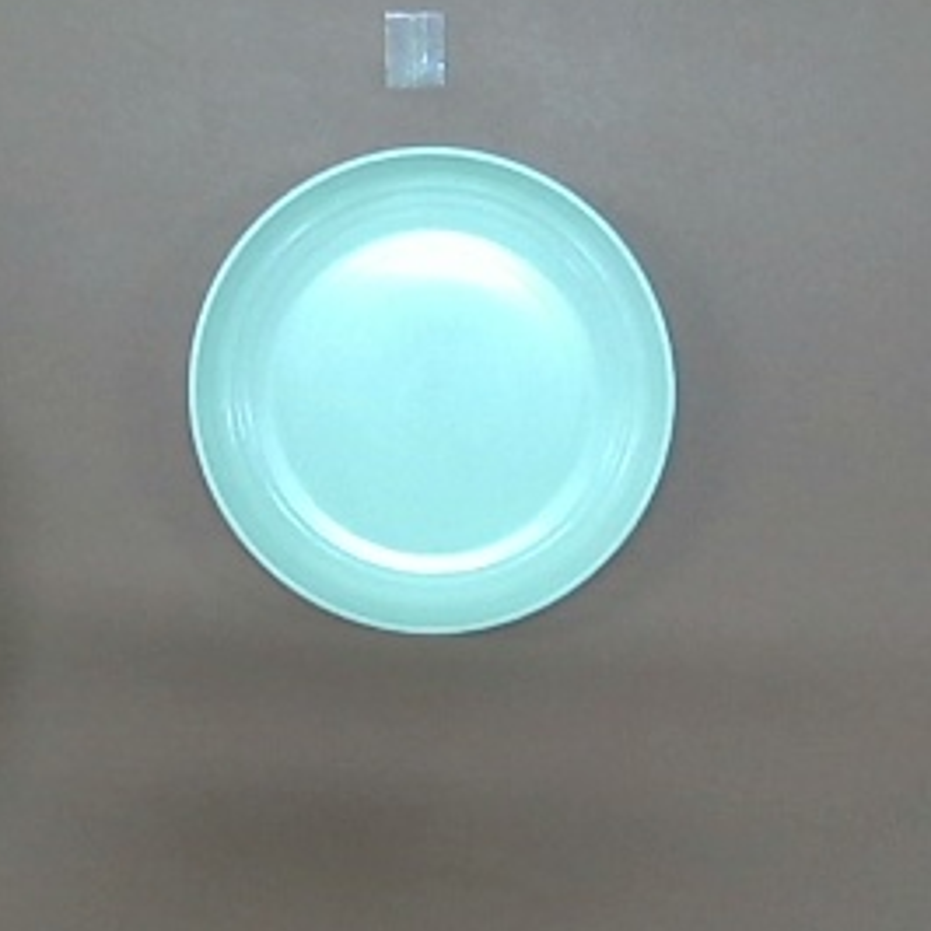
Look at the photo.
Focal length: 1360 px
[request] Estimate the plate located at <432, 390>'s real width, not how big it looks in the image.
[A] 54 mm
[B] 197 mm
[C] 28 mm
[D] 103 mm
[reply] [B]
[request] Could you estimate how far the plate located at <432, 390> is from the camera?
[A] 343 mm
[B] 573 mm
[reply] [B]
